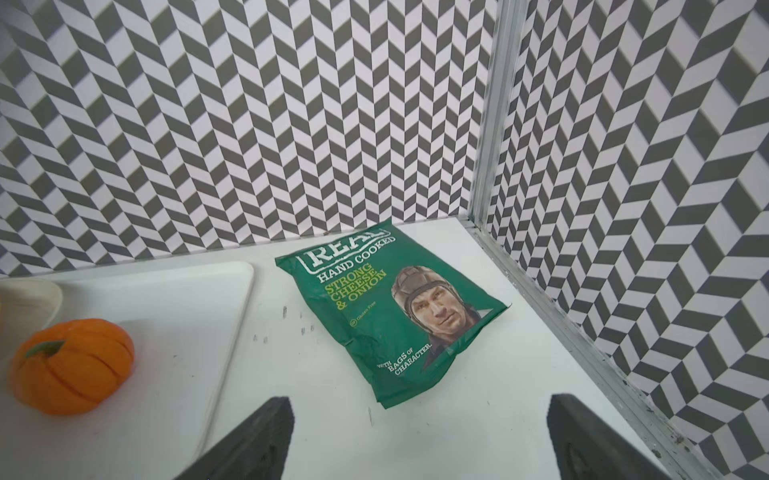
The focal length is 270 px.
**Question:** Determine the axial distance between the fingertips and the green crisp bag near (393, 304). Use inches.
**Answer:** about 7.5 in

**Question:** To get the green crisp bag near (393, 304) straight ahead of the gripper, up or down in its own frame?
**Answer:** down

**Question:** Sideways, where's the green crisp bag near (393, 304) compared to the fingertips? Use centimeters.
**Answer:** left by 1.4 cm

